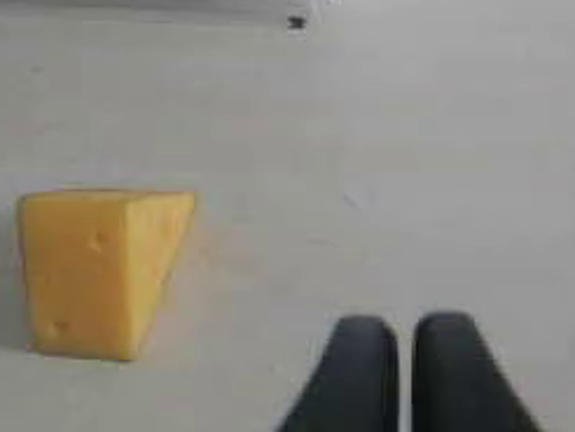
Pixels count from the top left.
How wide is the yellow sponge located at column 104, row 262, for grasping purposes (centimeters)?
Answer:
4.4 centimeters.
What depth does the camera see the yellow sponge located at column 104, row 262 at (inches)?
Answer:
13.3 inches.
